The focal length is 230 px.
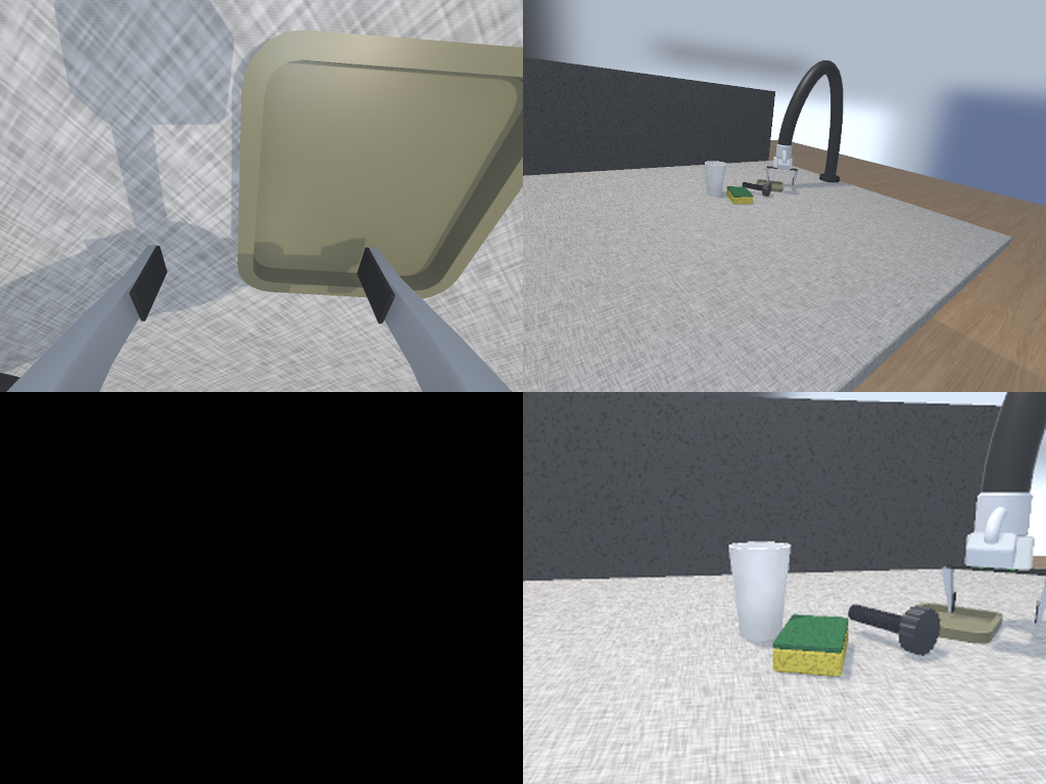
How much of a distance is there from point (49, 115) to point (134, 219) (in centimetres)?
5.1

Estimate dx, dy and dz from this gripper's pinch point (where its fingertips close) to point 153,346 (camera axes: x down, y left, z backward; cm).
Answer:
(7.6, 7.7, -5.7)

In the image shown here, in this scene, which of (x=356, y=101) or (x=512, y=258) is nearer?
(x=356, y=101)

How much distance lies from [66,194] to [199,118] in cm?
7.2

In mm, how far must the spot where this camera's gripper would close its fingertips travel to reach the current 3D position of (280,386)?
153

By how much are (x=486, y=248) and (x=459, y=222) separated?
0.104 feet

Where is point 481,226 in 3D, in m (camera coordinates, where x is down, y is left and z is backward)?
(0.012, -0.089, -0.094)

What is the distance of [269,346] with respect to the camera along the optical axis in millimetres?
163

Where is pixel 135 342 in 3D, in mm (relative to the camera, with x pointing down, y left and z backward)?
(101, 87, -162)

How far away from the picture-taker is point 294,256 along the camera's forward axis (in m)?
0.116

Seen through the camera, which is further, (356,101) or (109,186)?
(109,186)

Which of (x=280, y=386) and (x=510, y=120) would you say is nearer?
(x=510, y=120)

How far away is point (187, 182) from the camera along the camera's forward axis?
10.0 cm

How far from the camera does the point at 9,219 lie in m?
0.111

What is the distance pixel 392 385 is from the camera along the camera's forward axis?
18.8cm

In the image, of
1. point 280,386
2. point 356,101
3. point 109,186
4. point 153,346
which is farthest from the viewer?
point 280,386

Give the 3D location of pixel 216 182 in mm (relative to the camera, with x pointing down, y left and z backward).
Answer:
(-6, 19, -100)

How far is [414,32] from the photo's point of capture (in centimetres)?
7.3

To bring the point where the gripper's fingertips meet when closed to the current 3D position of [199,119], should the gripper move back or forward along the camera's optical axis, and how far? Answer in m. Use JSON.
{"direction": "back", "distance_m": 0.021}

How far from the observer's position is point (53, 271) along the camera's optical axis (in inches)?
5.06

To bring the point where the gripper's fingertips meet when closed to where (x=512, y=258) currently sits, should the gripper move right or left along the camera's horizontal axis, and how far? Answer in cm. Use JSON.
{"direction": "right", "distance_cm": 12.7}

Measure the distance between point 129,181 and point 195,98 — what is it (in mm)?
47

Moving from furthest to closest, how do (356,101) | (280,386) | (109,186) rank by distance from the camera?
(280,386), (109,186), (356,101)

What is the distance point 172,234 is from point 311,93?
8.8 cm

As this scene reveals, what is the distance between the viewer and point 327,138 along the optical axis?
86mm

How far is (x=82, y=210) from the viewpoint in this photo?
10.8cm

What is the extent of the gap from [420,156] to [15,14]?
0.471ft
